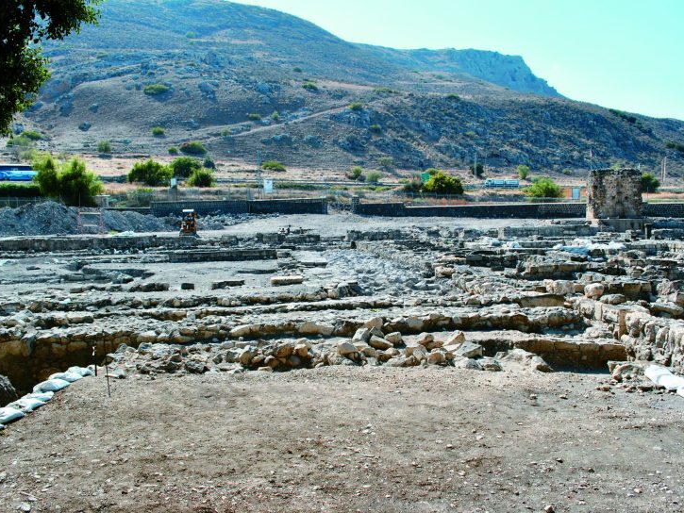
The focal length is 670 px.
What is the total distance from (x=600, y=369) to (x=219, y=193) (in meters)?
42.0

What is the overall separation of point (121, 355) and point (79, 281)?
33.9 ft

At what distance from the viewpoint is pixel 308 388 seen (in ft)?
22.2

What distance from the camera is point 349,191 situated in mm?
53000

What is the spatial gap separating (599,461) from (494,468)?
82cm

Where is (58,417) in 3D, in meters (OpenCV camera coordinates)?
(-2.54, 1.45, 5.98)

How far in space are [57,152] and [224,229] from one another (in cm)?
4244

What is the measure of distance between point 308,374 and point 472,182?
63.6 metres

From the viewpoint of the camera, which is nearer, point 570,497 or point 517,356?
point 570,497

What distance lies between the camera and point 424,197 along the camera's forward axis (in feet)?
161

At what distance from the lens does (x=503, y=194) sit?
52929 millimetres

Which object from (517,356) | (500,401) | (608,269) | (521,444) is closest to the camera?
(521,444)

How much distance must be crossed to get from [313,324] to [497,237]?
21.2m

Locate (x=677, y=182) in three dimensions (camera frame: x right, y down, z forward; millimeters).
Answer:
(39447, -8699, 78160)

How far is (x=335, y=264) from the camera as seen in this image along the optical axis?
20.6 m

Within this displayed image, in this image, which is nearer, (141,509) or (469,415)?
(141,509)

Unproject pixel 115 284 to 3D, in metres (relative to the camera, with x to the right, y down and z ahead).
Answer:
(-5.47, 0.67, 16.10)

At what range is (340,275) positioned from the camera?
660 inches

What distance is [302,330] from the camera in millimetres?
9477

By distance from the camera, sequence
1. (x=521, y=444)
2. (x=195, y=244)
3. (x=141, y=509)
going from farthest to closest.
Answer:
(x=195, y=244) > (x=521, y=444) > (x=141, y=509)

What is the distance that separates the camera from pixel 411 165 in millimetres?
78619

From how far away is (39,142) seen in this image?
7759cm
